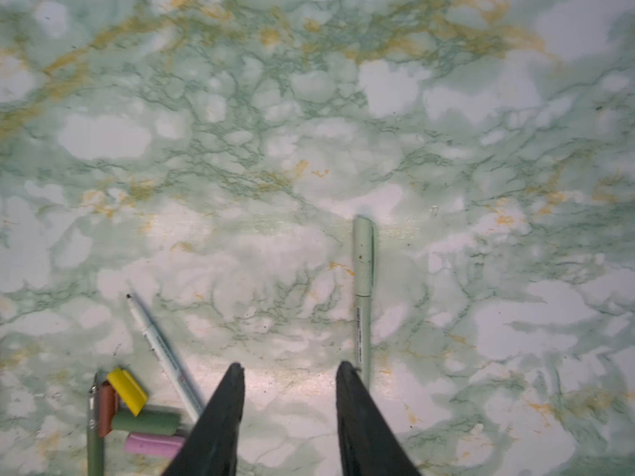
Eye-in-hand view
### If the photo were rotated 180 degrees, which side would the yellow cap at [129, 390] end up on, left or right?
right

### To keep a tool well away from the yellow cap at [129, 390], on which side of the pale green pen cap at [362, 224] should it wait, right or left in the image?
right

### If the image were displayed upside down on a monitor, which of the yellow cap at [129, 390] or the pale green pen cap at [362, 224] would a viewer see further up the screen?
the yellow cap

